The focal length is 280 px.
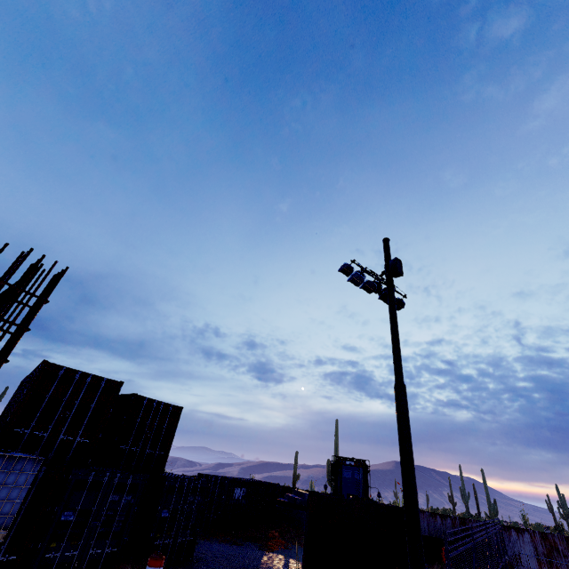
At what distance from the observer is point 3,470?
5785 mm

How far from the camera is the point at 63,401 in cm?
875

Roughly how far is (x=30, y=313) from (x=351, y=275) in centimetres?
848

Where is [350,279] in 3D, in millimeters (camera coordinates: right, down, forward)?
(2312, -171, 9930)

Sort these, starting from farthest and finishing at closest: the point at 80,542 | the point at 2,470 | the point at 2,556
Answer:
the point at 80,542 → the point at 2,556 → the point at 2,470

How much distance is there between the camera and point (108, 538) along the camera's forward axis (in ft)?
27.8

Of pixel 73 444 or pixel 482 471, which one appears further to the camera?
pixel 482 471

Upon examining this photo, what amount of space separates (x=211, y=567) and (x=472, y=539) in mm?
9059

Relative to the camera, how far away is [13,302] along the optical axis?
4.58m

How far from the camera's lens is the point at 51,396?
8.57 m

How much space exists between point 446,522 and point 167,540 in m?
18.2

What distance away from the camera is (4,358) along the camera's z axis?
4074mm

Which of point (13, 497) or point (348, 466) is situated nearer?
point (13, 497)

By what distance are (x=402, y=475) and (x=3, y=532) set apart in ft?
28.2

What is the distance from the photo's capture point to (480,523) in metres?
10.1

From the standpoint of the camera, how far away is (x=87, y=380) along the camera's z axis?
9312 mm

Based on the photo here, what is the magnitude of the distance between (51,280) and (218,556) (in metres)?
13.5

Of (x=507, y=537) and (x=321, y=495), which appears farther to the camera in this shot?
(x=507, y=537)

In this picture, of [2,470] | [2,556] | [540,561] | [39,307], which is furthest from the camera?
[540,561]

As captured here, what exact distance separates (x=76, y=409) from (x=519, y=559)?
890 inches

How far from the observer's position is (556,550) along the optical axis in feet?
51.3

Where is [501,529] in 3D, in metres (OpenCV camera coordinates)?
(12.15, 13.69, 15.90)

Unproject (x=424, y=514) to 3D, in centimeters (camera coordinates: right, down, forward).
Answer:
(956, 1569, 1942)
